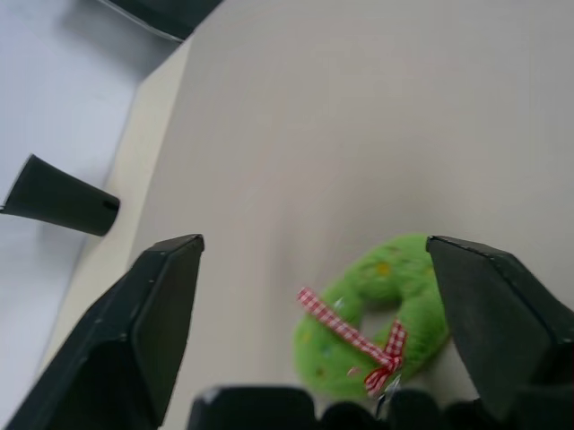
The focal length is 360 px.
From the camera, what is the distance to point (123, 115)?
1.998 ft

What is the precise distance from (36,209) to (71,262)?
0.117m

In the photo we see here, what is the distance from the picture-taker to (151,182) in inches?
16.26

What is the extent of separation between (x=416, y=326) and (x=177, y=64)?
1.734 ft

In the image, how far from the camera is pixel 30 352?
43.5cm

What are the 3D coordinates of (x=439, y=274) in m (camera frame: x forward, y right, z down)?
(0.098, 0.042, 0.016)

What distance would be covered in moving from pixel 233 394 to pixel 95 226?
452 millimetres

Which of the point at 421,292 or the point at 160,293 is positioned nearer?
the point at 160,293

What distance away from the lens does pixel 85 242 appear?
50.0 cm

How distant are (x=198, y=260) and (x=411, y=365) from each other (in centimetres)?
8.6

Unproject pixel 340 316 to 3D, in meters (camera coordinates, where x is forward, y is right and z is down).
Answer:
(0.150, 0.023, 0.042)

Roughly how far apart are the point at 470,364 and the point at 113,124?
64.0 centimetres

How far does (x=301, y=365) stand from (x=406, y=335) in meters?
0.049

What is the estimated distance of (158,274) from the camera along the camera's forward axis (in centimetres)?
7.0

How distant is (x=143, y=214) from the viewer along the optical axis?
392 mm

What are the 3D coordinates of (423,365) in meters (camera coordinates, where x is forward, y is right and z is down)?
(0.129, 0.050, 0.054)

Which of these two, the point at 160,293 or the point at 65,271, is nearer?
the point at 160,293

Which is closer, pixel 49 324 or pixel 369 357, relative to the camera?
pixel 369 357

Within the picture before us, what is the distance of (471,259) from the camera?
8.0 cm

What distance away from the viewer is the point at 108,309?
62mm

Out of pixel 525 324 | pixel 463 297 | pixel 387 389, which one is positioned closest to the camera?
pixel 525 324

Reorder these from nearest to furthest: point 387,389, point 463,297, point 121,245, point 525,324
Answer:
point 525,324, point 463,297, point 387,389, point 121,245

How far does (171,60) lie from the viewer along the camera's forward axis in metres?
0.558
